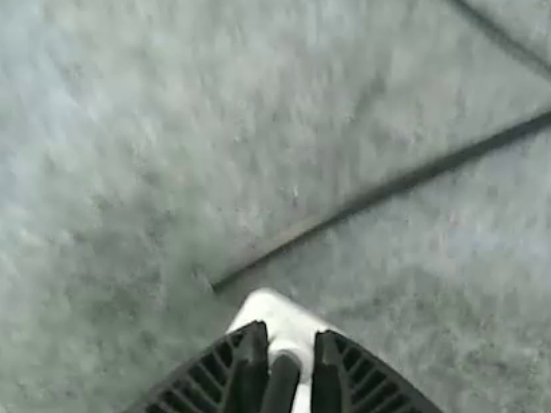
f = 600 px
Compare the depth of the surface at x=475, y=348 and the surface at x=221, y=373; which is closer to the camera? The surface at x=221, y=373.
Depth estimate for the surface at x=232, y=47, please. [inches] No need to be exact. ~8 inches.
I want to know how far the surface at x=396, y=141 is from the camera. [inches] No need to be exact. ~7 inches.
I want to know how far the surface at x=542, y=74 is from the surface at x=232, y=47. [inches] No need to be exact. ~4 inches.
What's farther from the viewpoint: the surface at x=103, y=78 or the surface at x=542, y=74? The surface at x=103, y=78.
